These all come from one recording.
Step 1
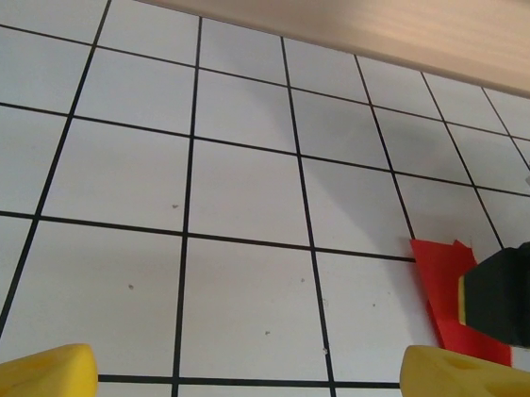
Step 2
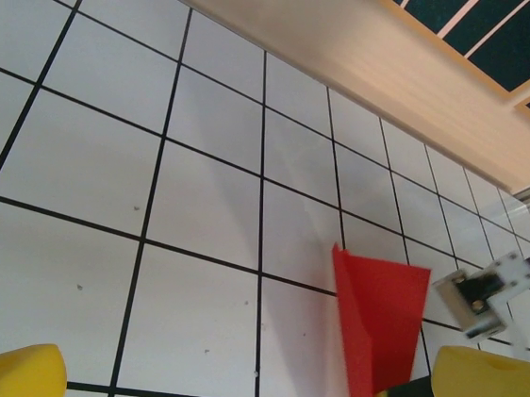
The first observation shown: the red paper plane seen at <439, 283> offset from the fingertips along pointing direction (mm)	182
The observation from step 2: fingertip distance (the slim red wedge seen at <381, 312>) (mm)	219
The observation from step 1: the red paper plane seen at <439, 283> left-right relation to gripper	right
